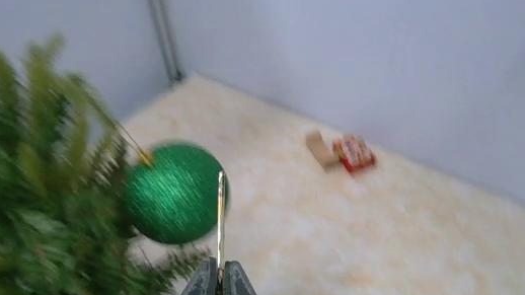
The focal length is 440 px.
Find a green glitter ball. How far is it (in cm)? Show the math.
Pixel: (171, 186)
Edges: (167, 244), (177, 142)
Size in the image = sqrt((177 - 167)**2 + (244 - 142)**2) = 102 px
Real size ~ 7.2 cm
Distance = focal length * real size / size in the image = 440 * 7.2 / 102 = 31.1 cm
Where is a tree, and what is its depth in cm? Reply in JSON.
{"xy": [34, 282], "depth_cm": 28.0}
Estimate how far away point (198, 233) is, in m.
0.30
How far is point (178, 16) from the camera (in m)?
0.91
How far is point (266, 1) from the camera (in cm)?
73.3
